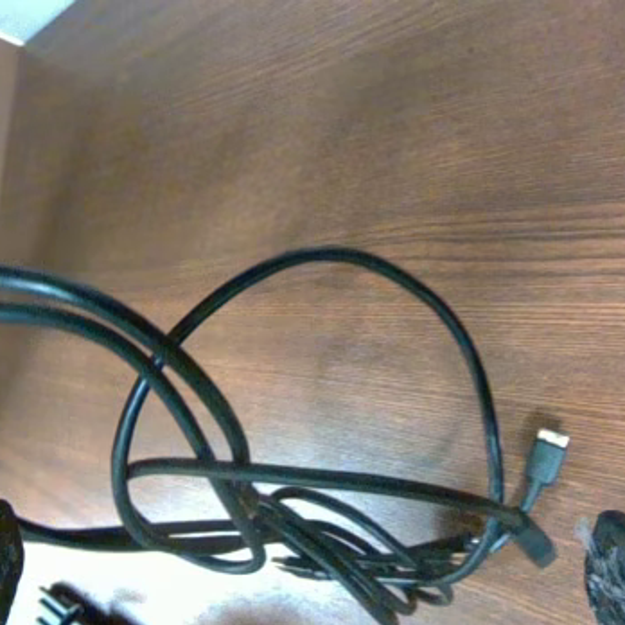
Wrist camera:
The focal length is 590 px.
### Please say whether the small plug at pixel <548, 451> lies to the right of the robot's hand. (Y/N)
Y

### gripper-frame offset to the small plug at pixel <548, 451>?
right by 11.8 cm; down by 10.8 cm; forward by 16.7 cm

